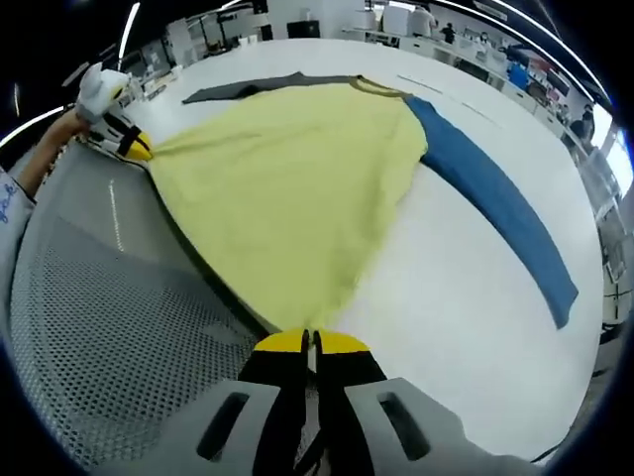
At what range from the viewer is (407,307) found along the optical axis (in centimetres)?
14.0

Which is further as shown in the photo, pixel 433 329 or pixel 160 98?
pixel 160 98

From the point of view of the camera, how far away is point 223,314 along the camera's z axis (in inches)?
6.09

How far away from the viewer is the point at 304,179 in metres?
0.203

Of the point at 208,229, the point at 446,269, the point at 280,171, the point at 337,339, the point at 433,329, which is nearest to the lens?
the point at 337,339

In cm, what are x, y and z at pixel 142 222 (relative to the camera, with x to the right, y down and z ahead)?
(-22.9, -2.1, 21.2)

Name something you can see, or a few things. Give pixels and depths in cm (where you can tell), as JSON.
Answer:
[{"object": "shirt", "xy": [287, 178], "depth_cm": 20.6}, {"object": "blue sleeve", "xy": [495, 198]}]

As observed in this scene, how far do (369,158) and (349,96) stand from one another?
0.183 meters

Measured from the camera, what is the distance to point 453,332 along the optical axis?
125 mm

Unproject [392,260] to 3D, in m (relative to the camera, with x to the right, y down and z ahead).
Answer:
(0.064, 0.017, 0.160)

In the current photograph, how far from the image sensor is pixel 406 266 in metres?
0.156

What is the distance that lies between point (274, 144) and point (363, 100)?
0.184 m

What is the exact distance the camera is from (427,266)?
154 mm

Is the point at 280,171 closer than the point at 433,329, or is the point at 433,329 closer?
the point at 433,329

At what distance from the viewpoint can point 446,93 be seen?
13.40 inches

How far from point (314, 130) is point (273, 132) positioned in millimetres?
54

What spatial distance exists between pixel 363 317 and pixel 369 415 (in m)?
0.099

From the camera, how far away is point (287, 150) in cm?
22.9
